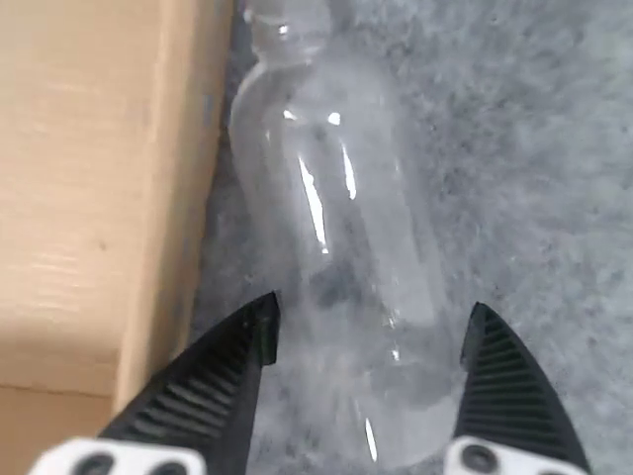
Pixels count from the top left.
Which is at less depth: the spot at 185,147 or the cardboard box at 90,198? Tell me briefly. The spot at 185,147 is closer.
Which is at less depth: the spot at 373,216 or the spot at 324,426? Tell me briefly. The spot at 373,216 is closer.
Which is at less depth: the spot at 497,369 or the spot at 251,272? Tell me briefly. The spot at 497,369 is closer.
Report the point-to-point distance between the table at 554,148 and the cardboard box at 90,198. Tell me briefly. Estimated: 0.135 meters.
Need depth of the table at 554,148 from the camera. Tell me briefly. It's 0.134 meters away.
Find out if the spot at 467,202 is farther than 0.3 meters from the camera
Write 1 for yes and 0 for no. 0
